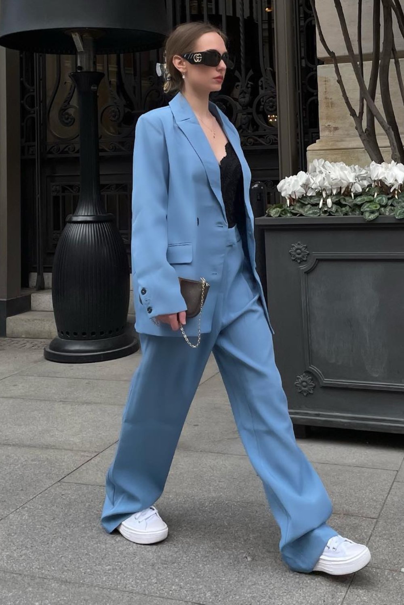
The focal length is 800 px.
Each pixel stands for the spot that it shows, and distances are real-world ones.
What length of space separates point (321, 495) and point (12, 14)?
5.20 meters

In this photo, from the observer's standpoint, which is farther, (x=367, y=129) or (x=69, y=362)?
(x=69, y=362)

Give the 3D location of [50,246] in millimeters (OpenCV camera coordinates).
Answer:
(-1687, -627, 8891)

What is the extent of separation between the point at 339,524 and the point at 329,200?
1851 mm

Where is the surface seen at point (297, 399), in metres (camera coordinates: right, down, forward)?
(0.55, 0.56, 4.61)

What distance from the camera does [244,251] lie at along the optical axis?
3.23m

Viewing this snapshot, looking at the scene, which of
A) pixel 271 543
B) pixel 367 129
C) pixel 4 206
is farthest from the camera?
pixel 4 206

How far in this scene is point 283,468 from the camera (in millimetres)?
2934

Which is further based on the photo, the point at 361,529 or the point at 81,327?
the point at 81,327

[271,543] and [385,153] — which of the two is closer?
[271,543]

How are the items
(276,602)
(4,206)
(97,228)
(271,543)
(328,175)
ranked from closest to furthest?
(276,602)
(271,543)
(328,175)
(97,228)
(4,206)

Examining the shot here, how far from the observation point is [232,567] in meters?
3.02

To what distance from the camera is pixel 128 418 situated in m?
3.17

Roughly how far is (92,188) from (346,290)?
3254 mm

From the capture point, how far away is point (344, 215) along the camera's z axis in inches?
175

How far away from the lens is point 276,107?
25.5 ft

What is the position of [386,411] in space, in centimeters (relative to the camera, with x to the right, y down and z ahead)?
(102, 60, 441)

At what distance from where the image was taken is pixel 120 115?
27.8 feet

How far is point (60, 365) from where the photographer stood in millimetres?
6871

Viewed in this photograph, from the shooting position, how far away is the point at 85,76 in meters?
6.89

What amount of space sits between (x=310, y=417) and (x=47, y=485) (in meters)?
1.53

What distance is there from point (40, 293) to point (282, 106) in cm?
332

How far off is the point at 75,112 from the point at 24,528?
619cm
